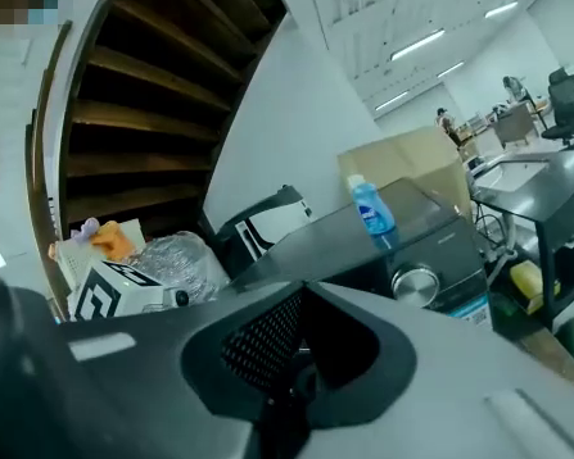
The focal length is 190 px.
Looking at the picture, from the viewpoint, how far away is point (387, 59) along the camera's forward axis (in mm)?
2270

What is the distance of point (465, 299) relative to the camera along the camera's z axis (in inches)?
8.13

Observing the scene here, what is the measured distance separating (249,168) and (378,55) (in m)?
2.999

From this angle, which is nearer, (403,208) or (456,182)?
(403,208)

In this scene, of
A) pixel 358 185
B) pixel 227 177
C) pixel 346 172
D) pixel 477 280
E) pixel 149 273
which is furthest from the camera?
pixel 227 177

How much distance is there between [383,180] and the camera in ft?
2.431

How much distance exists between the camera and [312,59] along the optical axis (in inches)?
45.26

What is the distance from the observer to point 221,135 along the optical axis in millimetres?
1464

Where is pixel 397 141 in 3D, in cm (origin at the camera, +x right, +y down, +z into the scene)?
(50.9, -39.2, 73.7)

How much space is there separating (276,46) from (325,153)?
101.3cm

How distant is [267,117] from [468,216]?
4.812 ft

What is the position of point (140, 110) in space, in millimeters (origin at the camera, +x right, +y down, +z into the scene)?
(-861, -617, 841)

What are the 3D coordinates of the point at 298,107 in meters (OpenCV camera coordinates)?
(0.072, -0.932, 1.284)

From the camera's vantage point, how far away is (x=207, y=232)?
1.780 meters

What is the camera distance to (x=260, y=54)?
45.67 inches

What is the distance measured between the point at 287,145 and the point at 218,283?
1.105 m

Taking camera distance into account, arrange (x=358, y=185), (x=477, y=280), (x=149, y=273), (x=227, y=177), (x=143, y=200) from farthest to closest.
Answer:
1. (x=227, y=177)
2. (x=143, y=200)
3. (x=149, y=273)
4. (x=358, y=185)
5. (x=477, y=280)

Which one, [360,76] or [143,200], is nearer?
[143,200]

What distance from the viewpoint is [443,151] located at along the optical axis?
2.016 ft

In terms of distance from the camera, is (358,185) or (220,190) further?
(220,190)

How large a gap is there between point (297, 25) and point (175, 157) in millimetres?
1484

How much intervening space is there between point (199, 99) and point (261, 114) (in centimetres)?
49.6

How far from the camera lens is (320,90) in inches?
48.27
